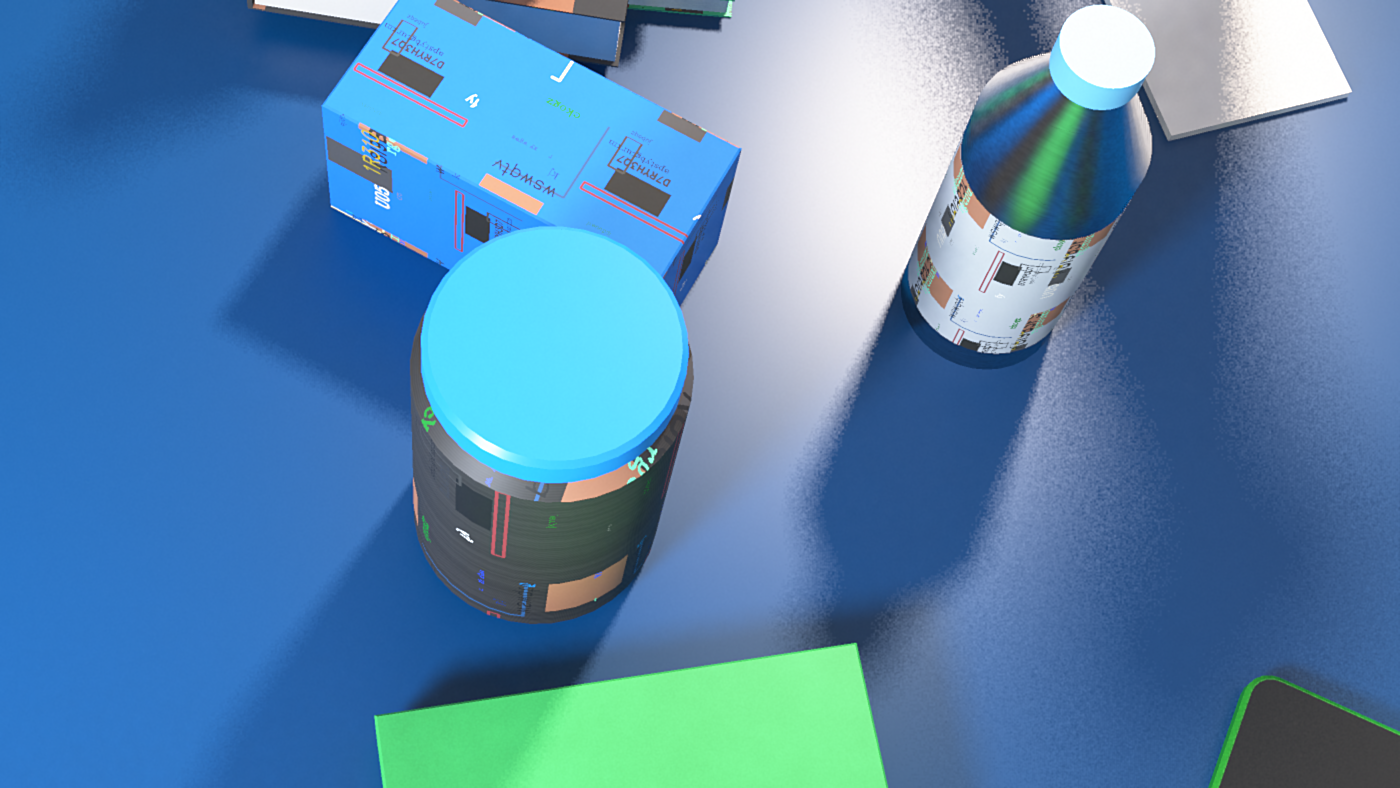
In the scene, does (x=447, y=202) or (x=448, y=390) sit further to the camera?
(x=447, y=202)

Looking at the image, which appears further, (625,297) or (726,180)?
(726,180)

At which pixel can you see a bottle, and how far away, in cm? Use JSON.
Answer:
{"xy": [1032, 193], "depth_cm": 72.0}

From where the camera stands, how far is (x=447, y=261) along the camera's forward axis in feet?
2.699

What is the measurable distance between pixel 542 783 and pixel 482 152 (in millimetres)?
215

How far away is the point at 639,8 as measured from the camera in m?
0.882

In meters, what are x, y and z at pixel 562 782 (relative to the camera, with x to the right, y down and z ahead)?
(-0.045, 0.127, 0.727)

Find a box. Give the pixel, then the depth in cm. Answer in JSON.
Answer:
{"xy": [515, 147], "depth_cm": 76.7}

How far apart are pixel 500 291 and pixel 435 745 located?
0.161 m

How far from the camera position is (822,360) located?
830mm

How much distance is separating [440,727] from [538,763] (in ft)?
0.113

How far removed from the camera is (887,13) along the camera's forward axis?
89.5cm

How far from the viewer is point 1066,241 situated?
0.741 meters

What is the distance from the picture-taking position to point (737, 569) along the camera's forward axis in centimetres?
79.4

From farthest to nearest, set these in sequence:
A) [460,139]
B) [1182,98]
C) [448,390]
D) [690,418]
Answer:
[1182,98], [690,418], [460,139], [448,390]

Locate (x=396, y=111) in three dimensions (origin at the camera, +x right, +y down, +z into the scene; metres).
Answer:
(-0.105, -0.098, 0.767)

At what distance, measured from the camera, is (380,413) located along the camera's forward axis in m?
0.803

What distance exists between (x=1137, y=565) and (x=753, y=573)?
5.59 inches

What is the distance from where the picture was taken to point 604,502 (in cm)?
67.2
